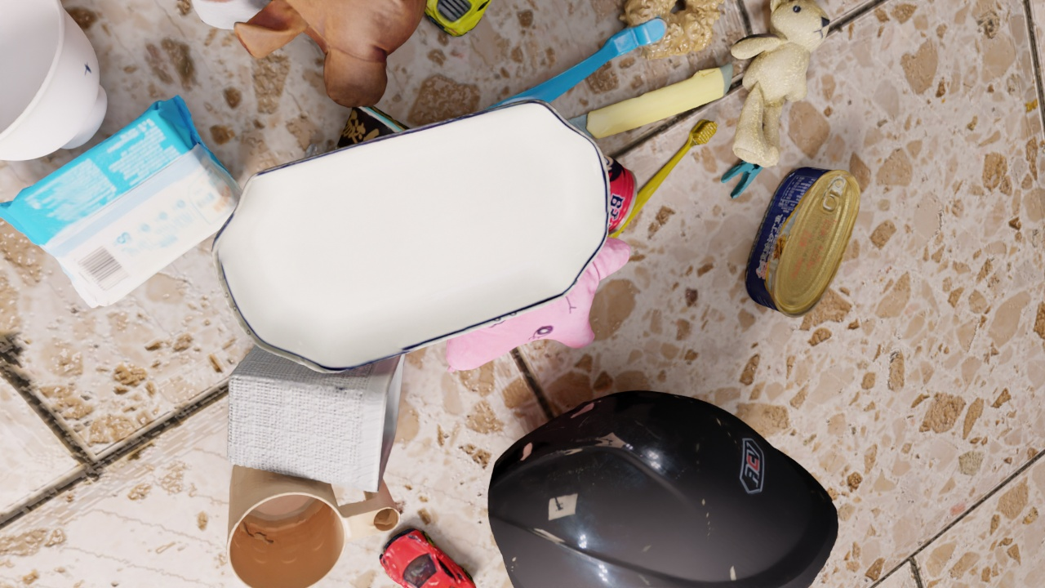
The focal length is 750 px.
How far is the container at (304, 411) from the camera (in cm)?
56.9
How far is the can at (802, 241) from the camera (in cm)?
73.9
